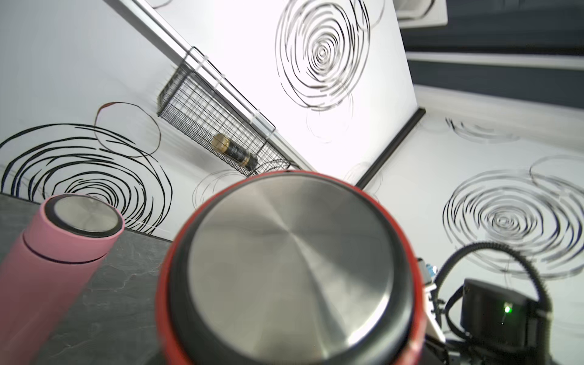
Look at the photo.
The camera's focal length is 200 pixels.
What distance is the point at 241,58 from the camera at in millimeters? Answer in a sentence. Answer: Seen from the camera, the point at 241,58 lies at a depth of 498 millimetres.
What distance is the point at 530,325 from the camera at in millimeters? Answer in a sentence. Answer: The distance between the lens and the point at 530,325 is 228 millimetres.
Say how far the point at 157,266 is from the point at 530,325. Use millimeters. Answer in a sentence. Answer: The direct distance between the point at 157,266 and the point at 530,325 works out to 648 millimetres.
Give the depth of the point at 67,26 relative to the camera. Use millimeters. Answer in a sentence. Answer: The depth of the point at 67,26 is 352 millimetres.
From where this photo was taken, how far away is the point at 504,234 in millimeters? Answer in a sentence. Answer: From the look of it, the point at 504,234 is 600 millimetres from the camera.
Nearer to camera: the point at 488,201, or the point at 59,166? Answer in a sentence. Answer: Of the two, the point at 488,201 and the point at 59,166, the one nearest the camera is the point at 59,166.
Estimate the camera's range to the point at 157,266. Use millimeters. Answer in a sentence. Answer: The range from the camera to the point at 157,266 is 491 millimetres.
